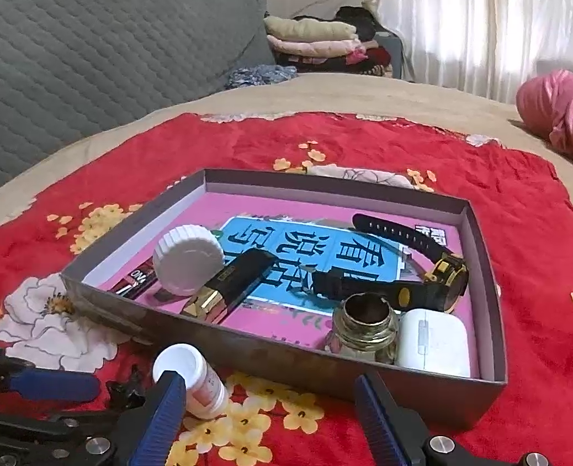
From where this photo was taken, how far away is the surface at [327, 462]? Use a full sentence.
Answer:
The camera is separated from the surface at [327, 462] by 13.8 centimeters.
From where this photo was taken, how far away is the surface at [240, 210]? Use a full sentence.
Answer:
The camera is separated from the surface at [240, 210] by 36.2 centimeters.
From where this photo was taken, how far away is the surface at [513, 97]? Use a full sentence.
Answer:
The camera is separated from the surface at [513, 97] by 214.1 centimeters.
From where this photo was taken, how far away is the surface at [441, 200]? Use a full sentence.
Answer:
The camera is separated from the surface at [441, 200] by 32.3 centimeters.
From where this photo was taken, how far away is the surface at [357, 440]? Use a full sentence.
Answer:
The camera is separated from the surface at [357, 440] by 14.8 centimeters.
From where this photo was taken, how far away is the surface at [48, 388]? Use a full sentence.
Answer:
The camera is separated from the surface at [48, 388] by 14.4 centimeters.
